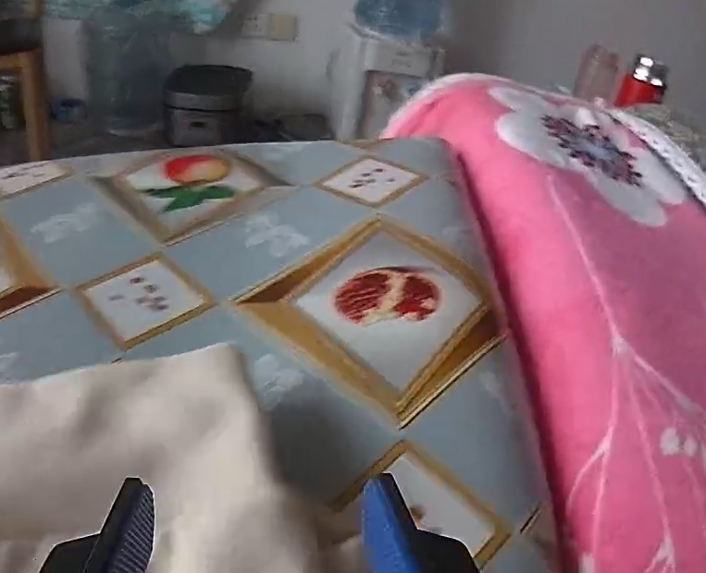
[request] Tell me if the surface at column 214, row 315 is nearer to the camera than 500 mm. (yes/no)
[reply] Yes.
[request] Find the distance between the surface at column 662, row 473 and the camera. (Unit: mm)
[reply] Approximately 254 mm.
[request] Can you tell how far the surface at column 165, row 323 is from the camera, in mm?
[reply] Approximately 317 mm.
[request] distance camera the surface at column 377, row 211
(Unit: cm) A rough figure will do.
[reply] Approximately 42 cm.
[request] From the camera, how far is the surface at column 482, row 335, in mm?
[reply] Approximately 322 mm.
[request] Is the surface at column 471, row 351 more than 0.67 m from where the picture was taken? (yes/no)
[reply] No.
